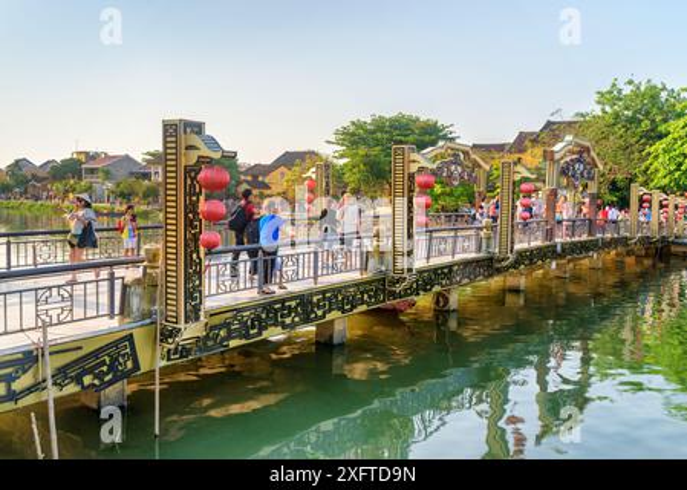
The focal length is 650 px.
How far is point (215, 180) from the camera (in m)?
7.36
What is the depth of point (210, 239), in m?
7.56
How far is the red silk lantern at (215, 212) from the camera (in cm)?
743.0
